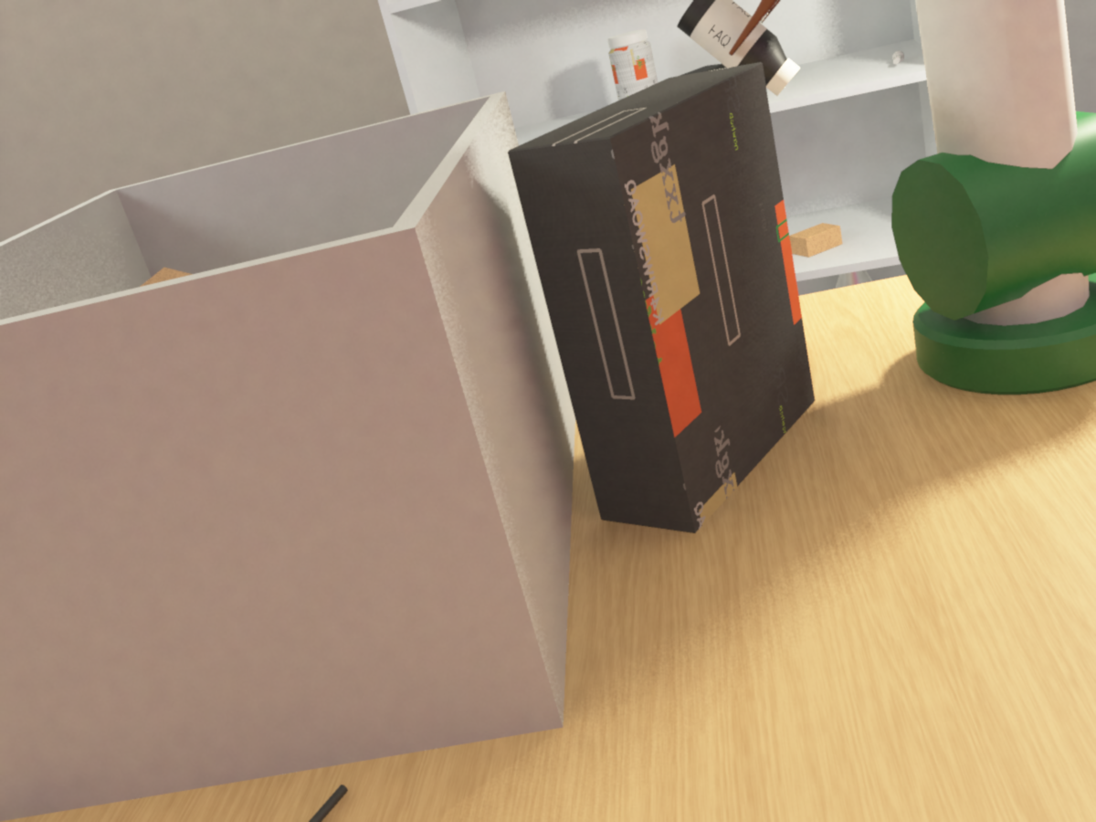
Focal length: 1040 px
Of the surface at (88, 392) and the box at (669, 290), which one is farther from the camera? Reply in plain English.
Of the box at (669, 290) and the surface at (88, 392), the more distant from the viewpoint is the box at (669, 290).
Report the point-to-point distance between the box at (669, 290) and the bottle at (724, 31). No need to be exact. Reply in plain English.
The bottle at (724, 31) lies at a distance from the box at (669, 290) of about 461mm.
How far away does the bottle at (724, 31) sit from the point where this was shot? No need to be exact. Reply in plain English.
The distance between the camera and the bottle at (724, 31) comes out to 892mm.
Could you estimate how far the surface at (480, 205) is from the camera? No need to be exact. Reply in plain English.
Along the camera's viewing axis, the surface at (480, 205) is 513mm out.
Compute the depth of the surface at (474, 202) in camera coordinates. No need to be exact. Reply in plain English.
Relative to the camera, the surface at (474, 202) sits at a depth of 496mm.
What's the distance from my viewpoint to the surface at (424, 94)? No need to be exact. Reply in plain English.
The depth of the surface at (424, 94) is 1492mm.
Can you tell how far the surface at (544, 342) is from the camera? No need to be exact. Reply in plain English.
In camera coordinates, the surface at (544, 342) has a depth of 653mm.
